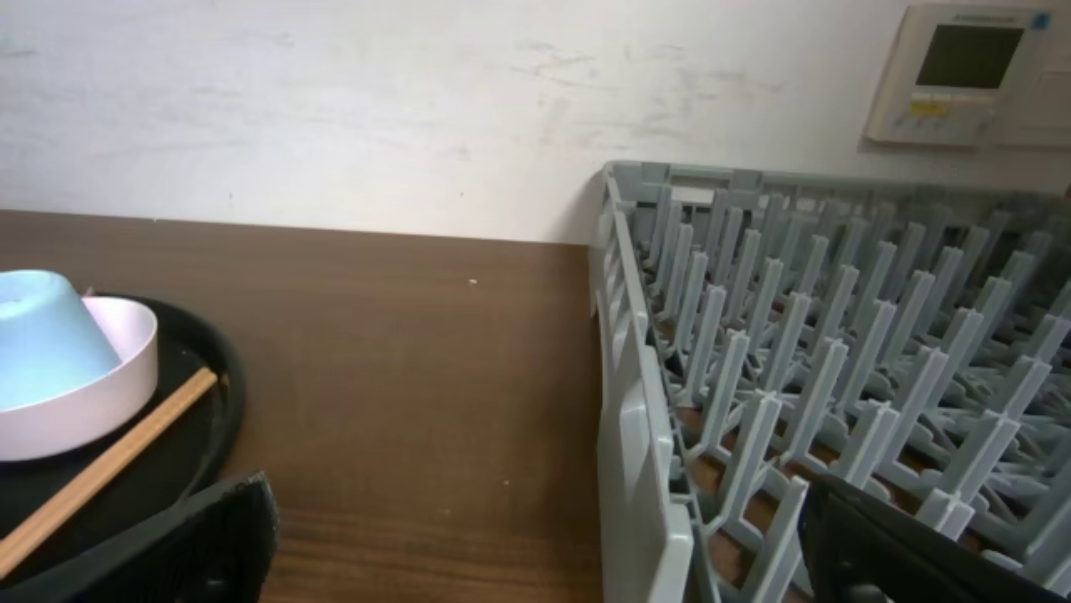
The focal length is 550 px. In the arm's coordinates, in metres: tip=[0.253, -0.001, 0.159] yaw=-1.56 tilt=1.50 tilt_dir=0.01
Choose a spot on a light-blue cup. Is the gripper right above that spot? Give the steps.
Light-blue cup: pixel (42, 335)
Where the gripper would land: below the picture
Error right in the picture ≈ -0.265 m
Error up in the picture ≈ 0.180 m
Picture right, in the arm's axes = (cos(yaw), sin(yaw)) = (cos(-1.56), sin(-1.56)) = (0.011, -1.000)
Picture up, in the arm's axes = (-sin(yaw), cos(yaw)) = (1.000, 0.011)
Move = error right × picture right + error up × picture up = -0.265 × (0.011, -1.000) + 0.180 × (1.000, 0.011) = (0.177, 0.267) m
Goal = tip + move = (0.253, -0.001) + (0.177, 0.267) = (0.430, 0.266) m
Distance to move = √(0.177² + 0.267²) = 0.320 m
Lined up (within 0.02 m)? 0.320 ≥ 0.02, so no
